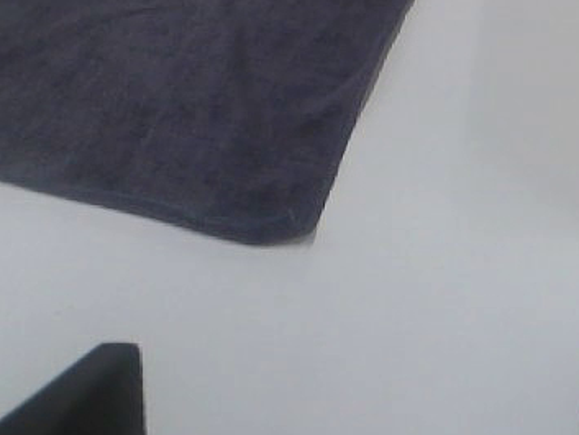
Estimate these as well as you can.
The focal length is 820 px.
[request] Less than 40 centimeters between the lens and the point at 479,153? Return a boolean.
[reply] False
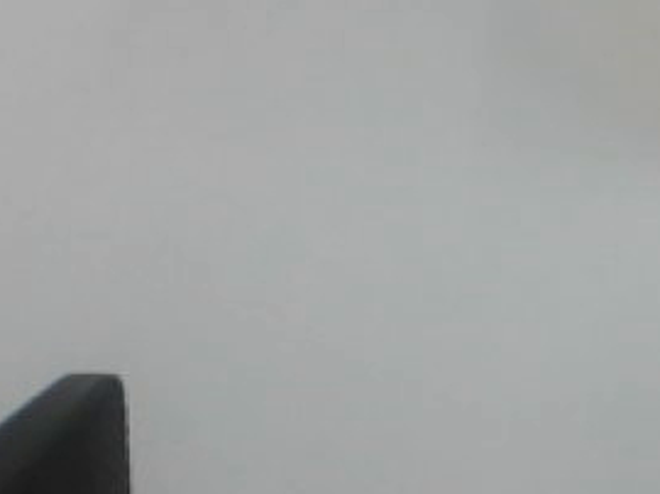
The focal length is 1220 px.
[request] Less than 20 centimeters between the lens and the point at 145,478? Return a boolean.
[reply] False
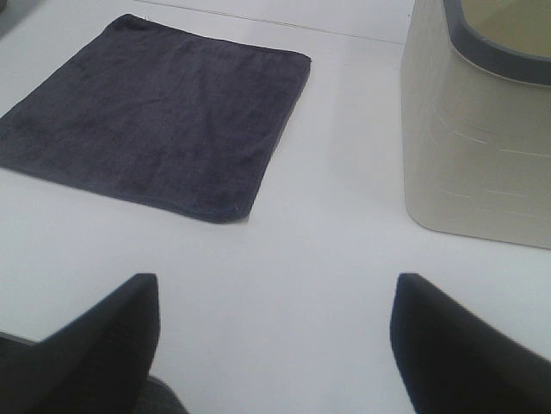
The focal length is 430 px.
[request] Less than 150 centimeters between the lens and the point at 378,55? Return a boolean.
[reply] True
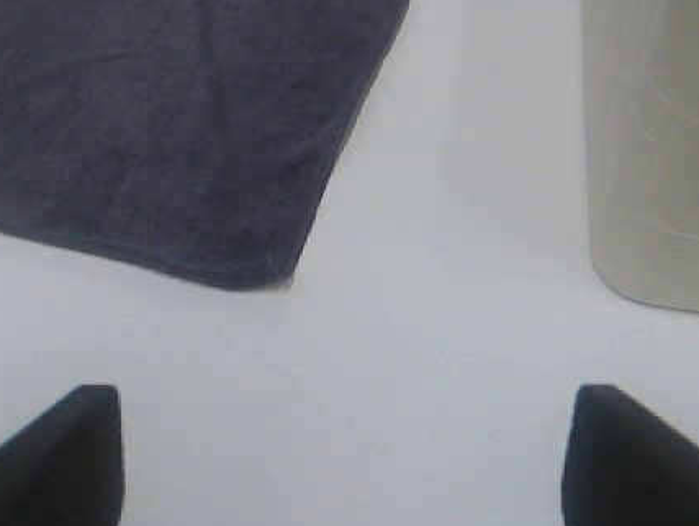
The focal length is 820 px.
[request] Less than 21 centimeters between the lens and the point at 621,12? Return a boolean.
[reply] False
